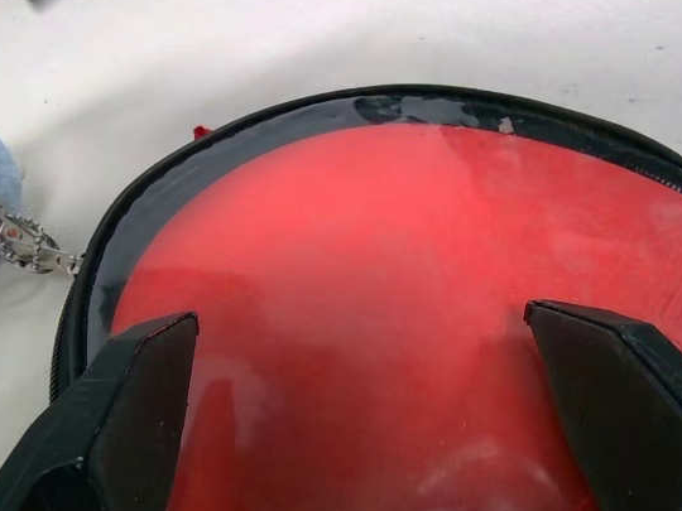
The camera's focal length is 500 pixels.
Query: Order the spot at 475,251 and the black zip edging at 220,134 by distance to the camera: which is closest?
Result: spot at 475,251
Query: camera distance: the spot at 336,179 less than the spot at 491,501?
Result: No.
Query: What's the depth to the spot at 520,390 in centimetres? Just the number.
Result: 10.3
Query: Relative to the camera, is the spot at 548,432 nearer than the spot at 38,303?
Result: Yes.
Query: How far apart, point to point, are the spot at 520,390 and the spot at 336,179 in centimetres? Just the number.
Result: 7.9
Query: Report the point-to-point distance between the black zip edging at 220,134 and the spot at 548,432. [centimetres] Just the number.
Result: 12.3
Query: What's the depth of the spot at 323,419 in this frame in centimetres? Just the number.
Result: 10.2
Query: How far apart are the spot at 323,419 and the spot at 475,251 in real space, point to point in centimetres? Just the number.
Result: 5.7
